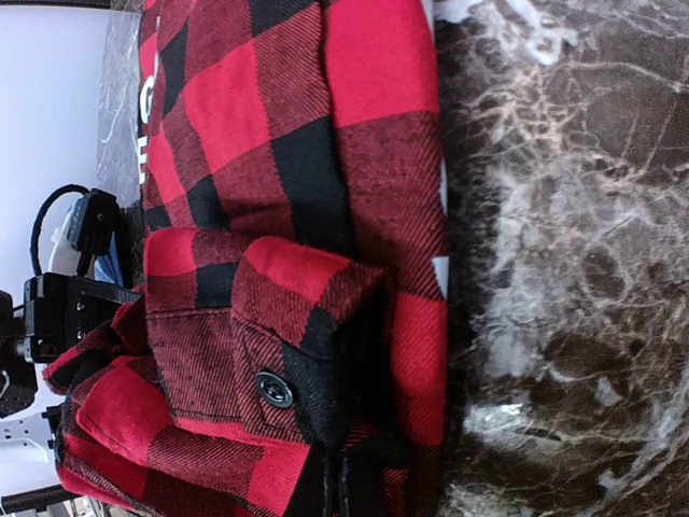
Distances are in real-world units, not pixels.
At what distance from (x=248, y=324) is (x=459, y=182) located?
0.201ft

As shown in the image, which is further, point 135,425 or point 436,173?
point 135,425

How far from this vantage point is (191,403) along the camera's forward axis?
4.45 inches

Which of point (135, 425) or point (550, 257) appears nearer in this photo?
point (550, 257)

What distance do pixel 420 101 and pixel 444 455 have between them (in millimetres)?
90

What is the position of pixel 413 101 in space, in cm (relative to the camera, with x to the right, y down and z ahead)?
(1.6, -3.2, 7.0)

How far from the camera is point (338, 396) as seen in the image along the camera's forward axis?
0.255ft

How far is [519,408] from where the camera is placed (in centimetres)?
7.4

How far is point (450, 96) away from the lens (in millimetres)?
78

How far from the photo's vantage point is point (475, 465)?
0.083 metres

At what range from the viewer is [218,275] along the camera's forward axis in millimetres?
109

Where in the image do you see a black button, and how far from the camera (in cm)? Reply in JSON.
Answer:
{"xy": [275, 389], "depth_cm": 8.8}

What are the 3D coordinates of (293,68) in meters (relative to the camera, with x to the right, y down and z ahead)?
(-0.011, -0.052, 0.091)

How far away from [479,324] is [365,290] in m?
0.029

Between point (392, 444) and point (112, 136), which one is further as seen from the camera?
point (112, 136)

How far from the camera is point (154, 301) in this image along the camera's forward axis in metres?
0.123

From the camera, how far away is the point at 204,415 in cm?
10.9

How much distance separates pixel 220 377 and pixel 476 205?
87 millimetres
